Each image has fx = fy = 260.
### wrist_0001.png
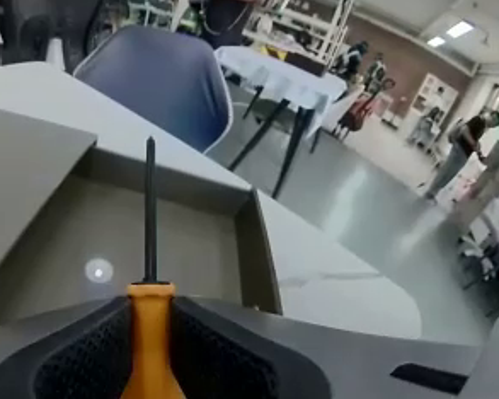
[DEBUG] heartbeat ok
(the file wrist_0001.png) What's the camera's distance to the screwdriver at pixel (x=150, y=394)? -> 87 millimeters
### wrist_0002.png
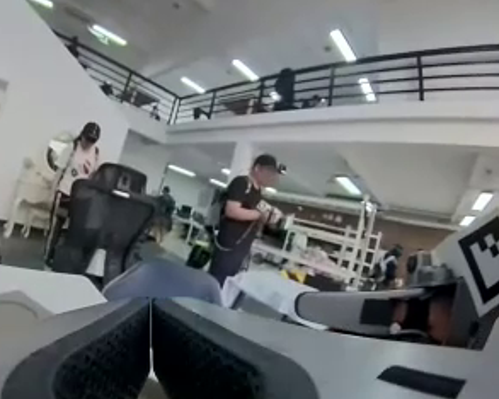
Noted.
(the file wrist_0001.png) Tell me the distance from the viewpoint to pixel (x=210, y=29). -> 1569 millimeters
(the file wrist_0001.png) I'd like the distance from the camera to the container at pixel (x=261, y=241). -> 184 millimeters
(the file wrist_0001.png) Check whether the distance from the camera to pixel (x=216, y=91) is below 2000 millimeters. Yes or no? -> yes
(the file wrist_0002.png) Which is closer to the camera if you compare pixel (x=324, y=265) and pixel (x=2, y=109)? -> pixel (x=2, y=109)
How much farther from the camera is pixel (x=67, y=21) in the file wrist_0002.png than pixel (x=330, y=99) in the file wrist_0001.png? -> 3955 millimeters
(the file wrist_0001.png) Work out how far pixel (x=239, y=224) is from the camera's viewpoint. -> 227 millimeters
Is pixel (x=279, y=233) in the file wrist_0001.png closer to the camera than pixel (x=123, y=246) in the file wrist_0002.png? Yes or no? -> yes
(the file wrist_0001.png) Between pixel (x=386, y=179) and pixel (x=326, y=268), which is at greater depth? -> pixel (x=386, y=179)
